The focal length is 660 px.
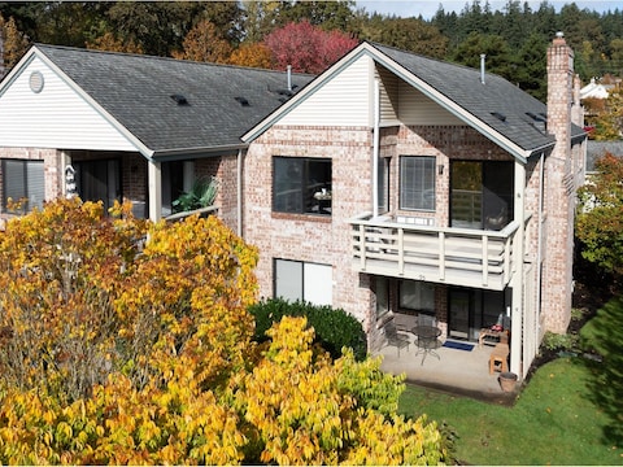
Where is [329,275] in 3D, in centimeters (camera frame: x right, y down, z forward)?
(58, 138, 2160)

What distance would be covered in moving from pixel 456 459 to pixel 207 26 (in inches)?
2008

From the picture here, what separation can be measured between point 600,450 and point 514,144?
8121mm

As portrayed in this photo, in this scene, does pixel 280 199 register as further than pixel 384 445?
Yes

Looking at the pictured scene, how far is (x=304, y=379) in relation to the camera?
7.94m

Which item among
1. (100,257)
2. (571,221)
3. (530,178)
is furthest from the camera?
(571,221)

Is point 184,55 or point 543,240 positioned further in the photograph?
point 184,55

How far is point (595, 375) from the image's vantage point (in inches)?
800

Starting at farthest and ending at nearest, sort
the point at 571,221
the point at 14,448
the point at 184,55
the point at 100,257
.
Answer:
the point at 184,55, the point at 571,221, the point at 100,257, the point at 14,448

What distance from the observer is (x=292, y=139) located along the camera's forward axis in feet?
70.4

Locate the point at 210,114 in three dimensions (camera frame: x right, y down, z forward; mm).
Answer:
(-3504, -4142, 23058)

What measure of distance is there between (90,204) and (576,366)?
15.8 m

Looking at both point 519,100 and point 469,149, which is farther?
point 519,100

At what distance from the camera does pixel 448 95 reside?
19.0 m

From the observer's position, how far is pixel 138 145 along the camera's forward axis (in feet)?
62.0

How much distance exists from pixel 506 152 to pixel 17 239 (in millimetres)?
14118

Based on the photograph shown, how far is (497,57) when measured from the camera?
7343cm

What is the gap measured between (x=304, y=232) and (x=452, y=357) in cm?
630

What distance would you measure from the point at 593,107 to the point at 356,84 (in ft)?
206

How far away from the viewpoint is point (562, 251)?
75.8 ft

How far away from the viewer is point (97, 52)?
2293cm

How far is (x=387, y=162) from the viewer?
21.8m

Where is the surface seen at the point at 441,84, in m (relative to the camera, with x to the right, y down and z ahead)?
(3.97, -4.52, 20.00)
